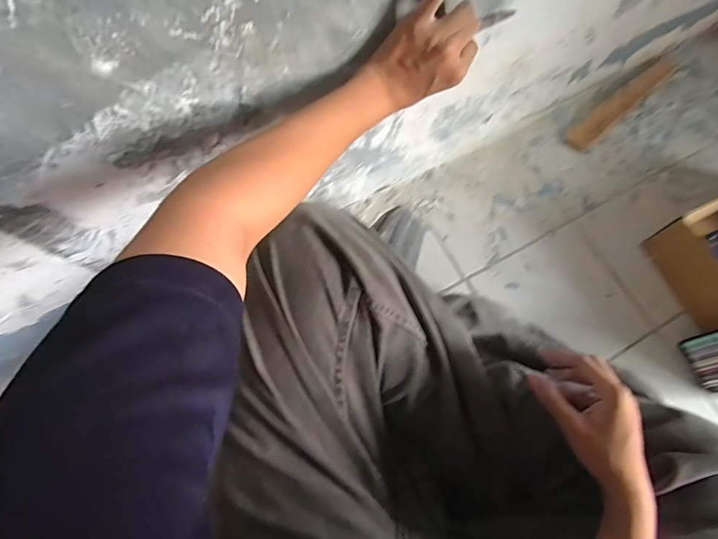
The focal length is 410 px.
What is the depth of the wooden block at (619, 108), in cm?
71.7
